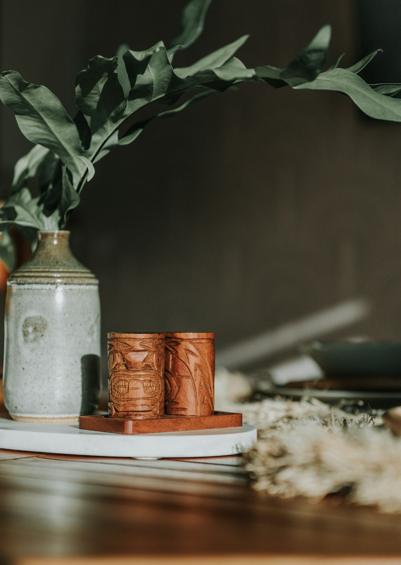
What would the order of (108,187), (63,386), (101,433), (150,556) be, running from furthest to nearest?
(108,187) → (63,386) → (101,433) → (150,556)

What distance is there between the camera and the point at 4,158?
351cm

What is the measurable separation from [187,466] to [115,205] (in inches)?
112

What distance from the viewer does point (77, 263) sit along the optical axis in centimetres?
88

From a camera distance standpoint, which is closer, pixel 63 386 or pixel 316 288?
pixel 63 386

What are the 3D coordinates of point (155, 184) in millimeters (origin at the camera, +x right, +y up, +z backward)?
(-220, 481, -3287)

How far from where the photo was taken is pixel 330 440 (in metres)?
0.50

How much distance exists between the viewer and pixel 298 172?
298 cm

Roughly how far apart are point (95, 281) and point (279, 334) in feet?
7.15

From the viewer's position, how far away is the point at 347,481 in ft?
1.57

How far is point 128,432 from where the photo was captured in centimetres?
68

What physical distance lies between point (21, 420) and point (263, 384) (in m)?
0.47

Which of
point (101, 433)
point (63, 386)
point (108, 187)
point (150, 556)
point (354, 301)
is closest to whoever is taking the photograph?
point (150, 556)

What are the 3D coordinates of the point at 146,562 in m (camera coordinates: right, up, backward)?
(-0.03, -0.15, -0.35)

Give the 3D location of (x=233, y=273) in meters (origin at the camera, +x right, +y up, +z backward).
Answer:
(0.15, 0.04, -3.09)

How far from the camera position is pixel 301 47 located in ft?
9.84

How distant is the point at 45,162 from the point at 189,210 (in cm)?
218

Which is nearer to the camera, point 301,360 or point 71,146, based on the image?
point 71,146

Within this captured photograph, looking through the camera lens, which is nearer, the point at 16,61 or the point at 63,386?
the point at 63,386

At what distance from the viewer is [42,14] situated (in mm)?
3504

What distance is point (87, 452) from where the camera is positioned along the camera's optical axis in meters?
0.68

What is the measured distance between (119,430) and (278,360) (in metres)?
2.34

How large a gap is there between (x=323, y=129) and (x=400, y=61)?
0.42m
